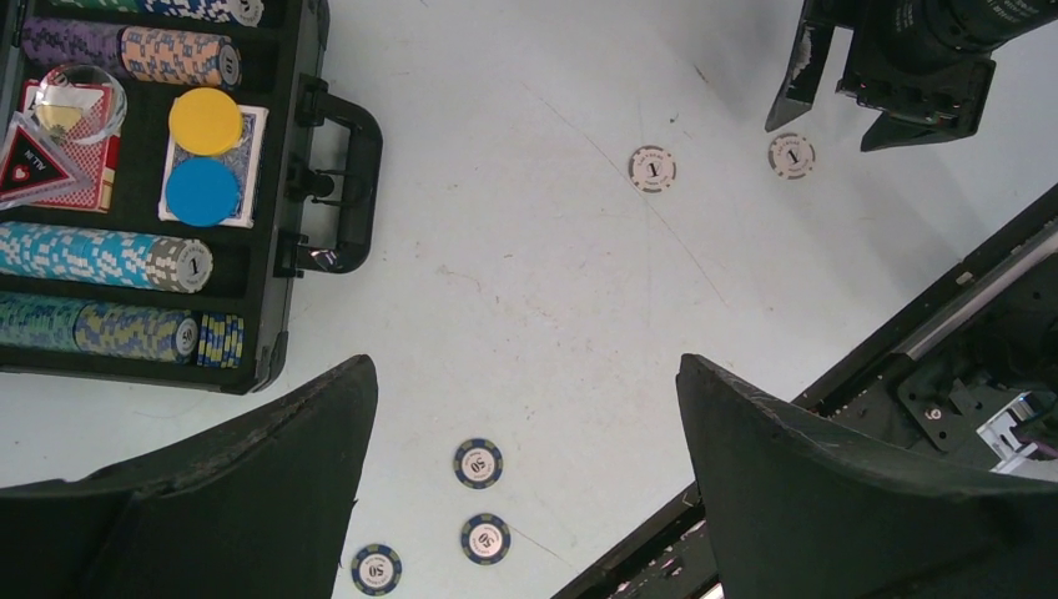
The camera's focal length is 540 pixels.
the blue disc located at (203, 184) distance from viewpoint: 15in
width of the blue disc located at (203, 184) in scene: 2in
